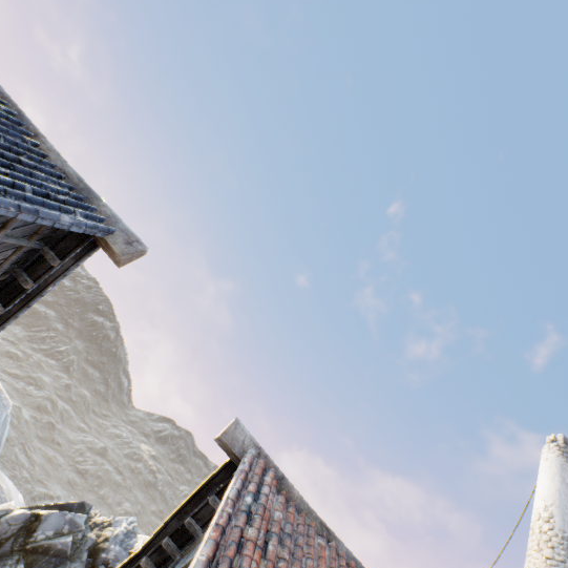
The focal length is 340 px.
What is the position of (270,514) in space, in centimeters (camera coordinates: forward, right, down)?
(387, -16, 275)

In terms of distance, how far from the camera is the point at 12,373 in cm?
5341

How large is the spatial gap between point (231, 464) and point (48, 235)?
12.5 feet

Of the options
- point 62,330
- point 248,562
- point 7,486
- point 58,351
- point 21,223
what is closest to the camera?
point 248,562

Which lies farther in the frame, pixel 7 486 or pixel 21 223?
pixel 7 486

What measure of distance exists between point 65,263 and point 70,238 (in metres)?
0.32

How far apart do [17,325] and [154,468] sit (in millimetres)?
42367

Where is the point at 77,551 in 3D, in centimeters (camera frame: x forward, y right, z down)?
(885, -551, 718)

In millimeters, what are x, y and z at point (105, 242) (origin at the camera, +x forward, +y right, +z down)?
(4314, -2226, -510)

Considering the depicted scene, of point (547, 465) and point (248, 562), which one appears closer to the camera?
point (248, 562)

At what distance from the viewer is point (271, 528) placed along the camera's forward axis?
12.1 ft

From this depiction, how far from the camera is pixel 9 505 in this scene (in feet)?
32.4

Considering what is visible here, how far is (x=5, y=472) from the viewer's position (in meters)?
32.0

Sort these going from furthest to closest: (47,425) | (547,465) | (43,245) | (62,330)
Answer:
1. (62,330)
2. (47,425)
3. (547,465)
4. (43,245)

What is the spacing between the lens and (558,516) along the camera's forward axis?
6641 mm

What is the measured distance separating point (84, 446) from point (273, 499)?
68.0 m

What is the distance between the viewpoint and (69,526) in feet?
30.1

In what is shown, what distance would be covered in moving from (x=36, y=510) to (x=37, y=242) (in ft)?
29.5

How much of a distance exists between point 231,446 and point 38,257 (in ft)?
11.5

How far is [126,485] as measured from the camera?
6041 centimetres

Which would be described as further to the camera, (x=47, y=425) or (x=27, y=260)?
(x=47, y=425)

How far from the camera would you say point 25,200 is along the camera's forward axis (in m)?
3.36

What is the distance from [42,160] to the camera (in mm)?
4331
